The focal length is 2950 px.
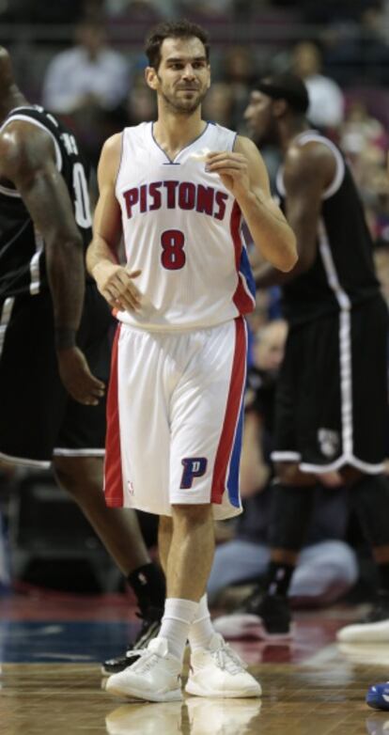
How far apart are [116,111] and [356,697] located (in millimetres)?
19289

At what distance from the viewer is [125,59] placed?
104 ft

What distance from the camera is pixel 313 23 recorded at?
32187mm

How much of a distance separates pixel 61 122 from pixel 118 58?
760 inches

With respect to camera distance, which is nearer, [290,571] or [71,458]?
[71,458]

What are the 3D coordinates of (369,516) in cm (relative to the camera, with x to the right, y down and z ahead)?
(82, 70, 1384)

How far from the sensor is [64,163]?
11.7m

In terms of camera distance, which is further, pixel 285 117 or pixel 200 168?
pixel 285 117

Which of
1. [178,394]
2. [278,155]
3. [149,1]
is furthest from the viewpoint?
[149,1]

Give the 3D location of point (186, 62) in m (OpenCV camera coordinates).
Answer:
(-0.03, -1.03, 9.97)

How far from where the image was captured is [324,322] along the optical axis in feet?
46.3

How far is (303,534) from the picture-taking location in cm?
1430

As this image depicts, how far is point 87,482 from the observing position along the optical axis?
11844mm

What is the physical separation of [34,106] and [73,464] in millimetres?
1459

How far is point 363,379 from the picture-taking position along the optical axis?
45.9ft

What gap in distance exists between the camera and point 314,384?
14070 millimetres

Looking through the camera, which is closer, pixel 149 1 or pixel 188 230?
pixel 188 230

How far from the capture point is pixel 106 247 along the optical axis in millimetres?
10492

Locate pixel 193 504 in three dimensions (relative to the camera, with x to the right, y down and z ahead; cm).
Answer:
(0, 46, 987)

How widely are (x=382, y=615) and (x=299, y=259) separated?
5.65 ft

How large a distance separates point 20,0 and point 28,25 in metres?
0.43

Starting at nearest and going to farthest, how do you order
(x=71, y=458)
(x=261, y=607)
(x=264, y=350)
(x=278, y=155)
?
(x=71, y=458) → (x=261, y=607) → (x=264, y=350) → (x=278, y=155)

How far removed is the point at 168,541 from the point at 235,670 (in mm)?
638
